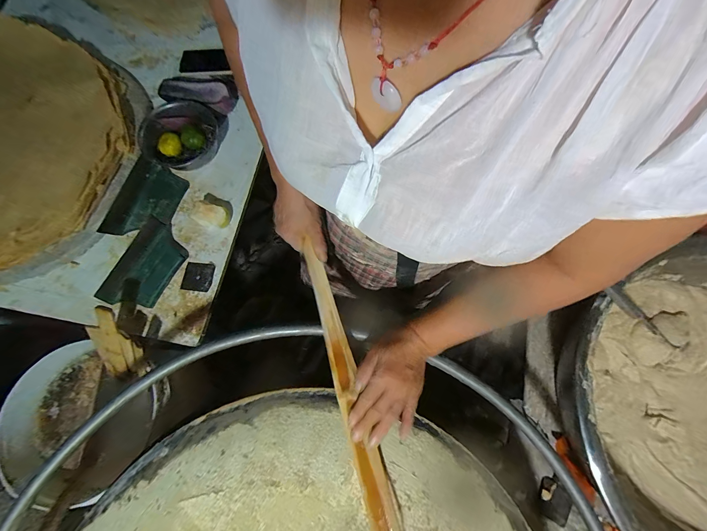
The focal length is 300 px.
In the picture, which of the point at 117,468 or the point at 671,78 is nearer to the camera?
the point at 671,78

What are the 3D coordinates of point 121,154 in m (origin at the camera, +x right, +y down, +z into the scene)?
(-0.508, -0.243, 0.666)

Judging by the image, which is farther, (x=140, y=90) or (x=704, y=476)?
(x=140, y=90)

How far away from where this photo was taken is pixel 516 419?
1.489 ft

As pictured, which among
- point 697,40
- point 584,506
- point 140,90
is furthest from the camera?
point 140,90

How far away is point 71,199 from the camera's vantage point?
0.65m

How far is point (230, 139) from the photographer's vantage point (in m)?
0.73

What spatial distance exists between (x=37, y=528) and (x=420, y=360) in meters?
0.68

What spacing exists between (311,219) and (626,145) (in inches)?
14.26

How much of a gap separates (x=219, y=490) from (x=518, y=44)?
525mm

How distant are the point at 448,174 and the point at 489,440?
4.049 ft

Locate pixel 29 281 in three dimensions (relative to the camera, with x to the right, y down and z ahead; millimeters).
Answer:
(-674, 34, 634)

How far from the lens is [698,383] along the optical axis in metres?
0.60

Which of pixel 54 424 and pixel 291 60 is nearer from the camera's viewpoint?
pixel 291 60

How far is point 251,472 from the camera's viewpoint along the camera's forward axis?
1.301ft

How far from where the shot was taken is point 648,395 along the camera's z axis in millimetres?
596

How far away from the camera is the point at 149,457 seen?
0.40 meters

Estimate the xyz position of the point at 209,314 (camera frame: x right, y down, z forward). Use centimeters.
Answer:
(-29.6, 10.0, 62.5)

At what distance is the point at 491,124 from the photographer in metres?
0.17

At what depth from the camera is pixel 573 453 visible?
1.899ft

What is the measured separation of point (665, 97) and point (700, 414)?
2.591 feet

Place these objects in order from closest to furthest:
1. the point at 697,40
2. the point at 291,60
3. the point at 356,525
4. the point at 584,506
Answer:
the point at 697,40, the point at 291,60, the point at 356,525, the point at 584,506

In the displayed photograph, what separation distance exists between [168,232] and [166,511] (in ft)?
1.65
